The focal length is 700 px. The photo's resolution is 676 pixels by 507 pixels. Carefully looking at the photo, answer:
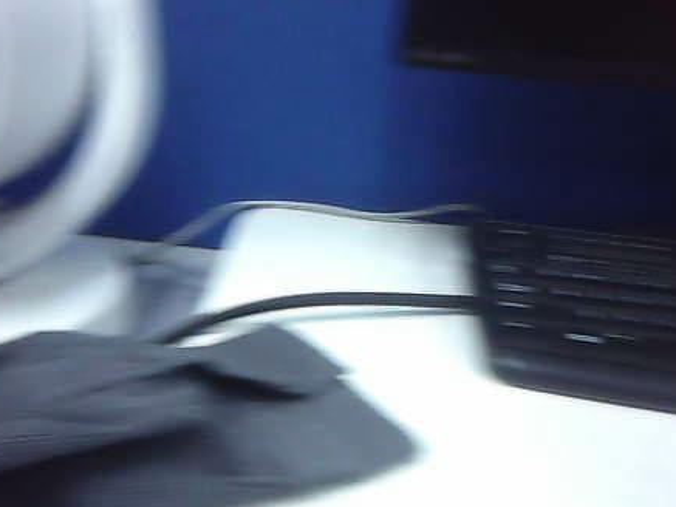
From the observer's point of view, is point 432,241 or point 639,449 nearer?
point 639,449

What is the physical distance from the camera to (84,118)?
35.1cm

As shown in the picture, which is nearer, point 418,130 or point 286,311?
point 286,311

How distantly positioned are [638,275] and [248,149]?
28.2 cm

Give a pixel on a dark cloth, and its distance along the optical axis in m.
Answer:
(147, 421), 0.224 m

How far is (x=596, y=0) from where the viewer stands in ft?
1.211

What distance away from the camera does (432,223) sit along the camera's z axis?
1.779ft

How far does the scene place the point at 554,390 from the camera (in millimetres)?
334

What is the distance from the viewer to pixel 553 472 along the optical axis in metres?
0.288

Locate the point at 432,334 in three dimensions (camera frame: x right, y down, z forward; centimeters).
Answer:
(5.1, 4.4, 38.2)

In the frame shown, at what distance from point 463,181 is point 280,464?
337mm

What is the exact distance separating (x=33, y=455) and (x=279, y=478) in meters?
0.087

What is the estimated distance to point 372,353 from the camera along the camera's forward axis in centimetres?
35.6

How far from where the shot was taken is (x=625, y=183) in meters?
0.543

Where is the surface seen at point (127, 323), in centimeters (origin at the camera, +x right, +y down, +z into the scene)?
(-11.9, 4.0, 39.3)

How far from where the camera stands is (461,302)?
39.9 centimetres

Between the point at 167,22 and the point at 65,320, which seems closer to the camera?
the point at 65,320

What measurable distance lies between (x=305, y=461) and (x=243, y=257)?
0.207m
